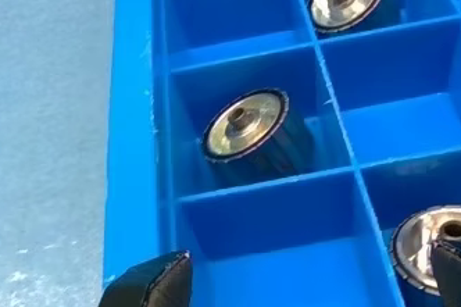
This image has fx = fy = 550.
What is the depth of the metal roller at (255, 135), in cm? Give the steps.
Physical span ≈ 3.6 cm
Opposite edges: (204, 146), (306, 126)
Span in the image = √((306 - 204)² + (146 - 126)²) = 104 px
Distance from the camera = focal length × physical span / span in the image = 550 × 3.6 / 104 = 19.0 cm
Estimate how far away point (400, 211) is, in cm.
17.8
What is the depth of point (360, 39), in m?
0.20
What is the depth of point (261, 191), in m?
0.17
